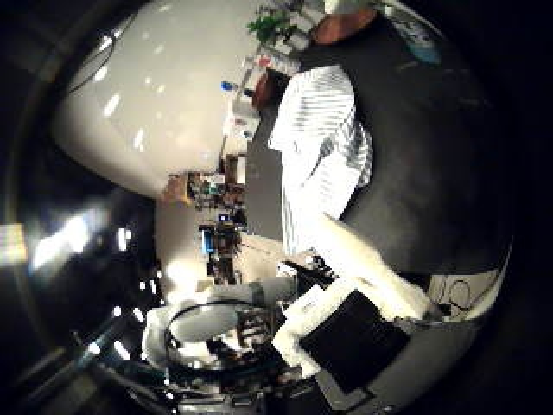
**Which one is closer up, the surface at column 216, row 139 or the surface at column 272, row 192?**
The surface at column 272, row 192.

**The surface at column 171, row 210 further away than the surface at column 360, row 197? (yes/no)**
Yes.

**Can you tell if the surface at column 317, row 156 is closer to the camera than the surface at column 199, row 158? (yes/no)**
Yes.

